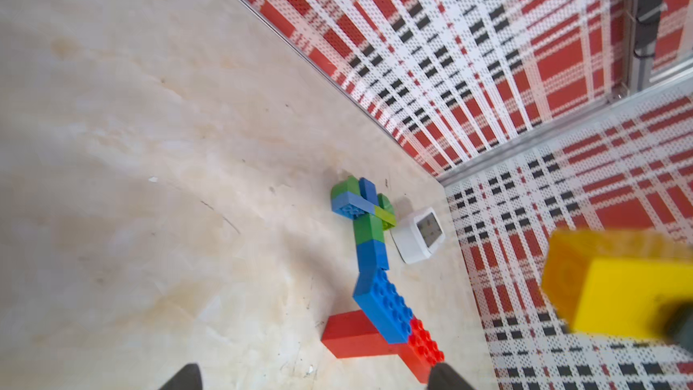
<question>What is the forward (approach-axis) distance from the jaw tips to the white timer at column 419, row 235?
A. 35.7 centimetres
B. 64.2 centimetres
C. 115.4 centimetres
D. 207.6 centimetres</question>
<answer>A.</answer>
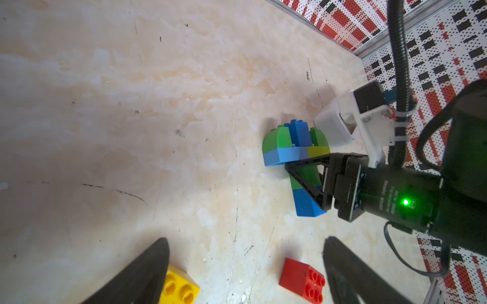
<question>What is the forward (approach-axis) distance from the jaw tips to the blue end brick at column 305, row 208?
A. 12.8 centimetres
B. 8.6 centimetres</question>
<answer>A.</answer>
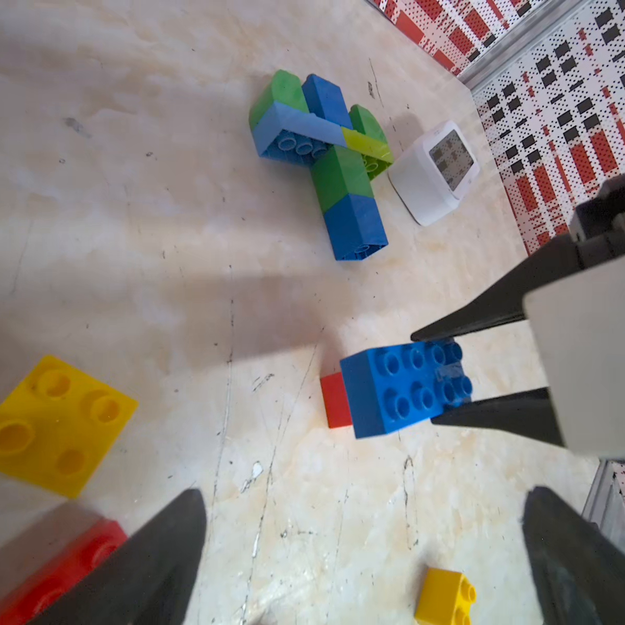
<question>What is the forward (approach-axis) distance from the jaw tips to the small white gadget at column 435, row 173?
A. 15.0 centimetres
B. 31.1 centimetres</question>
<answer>B.</answer>
